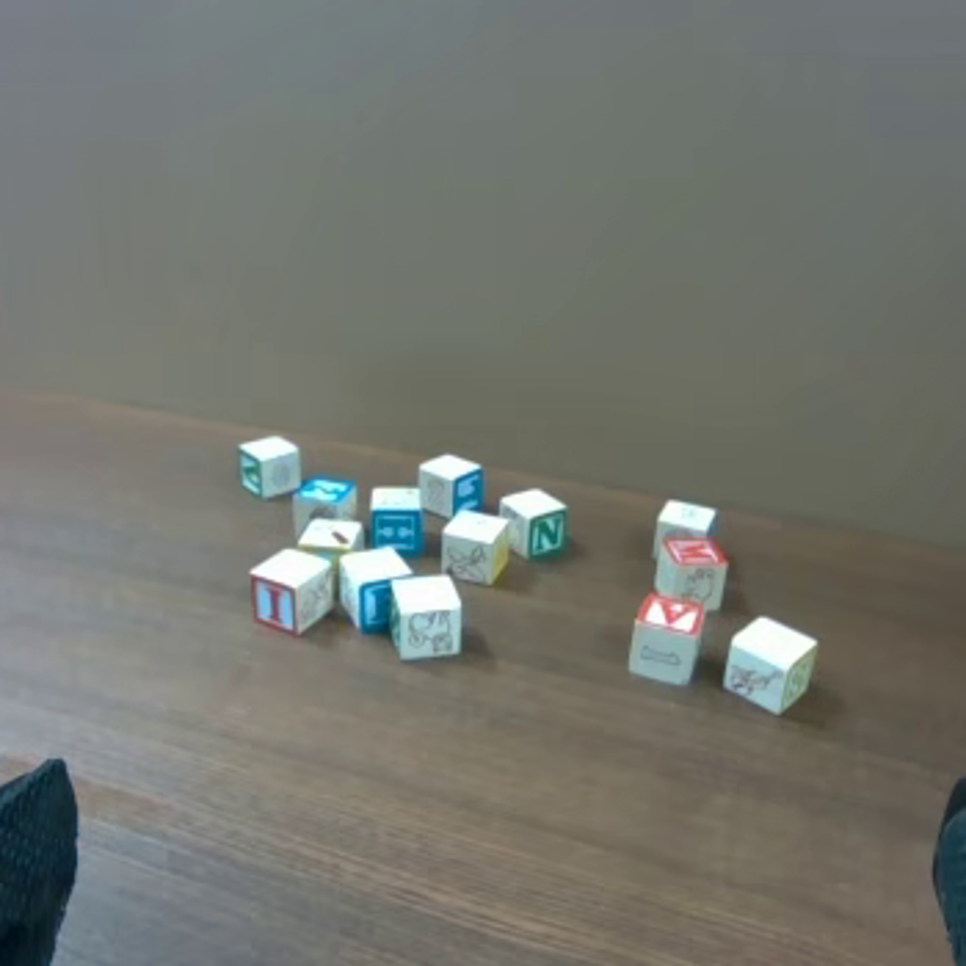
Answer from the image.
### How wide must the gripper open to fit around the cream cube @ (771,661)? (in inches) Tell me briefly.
roughly 1.5 inches

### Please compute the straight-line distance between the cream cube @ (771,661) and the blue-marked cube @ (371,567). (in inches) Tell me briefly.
They're about 8.0 inches apart.

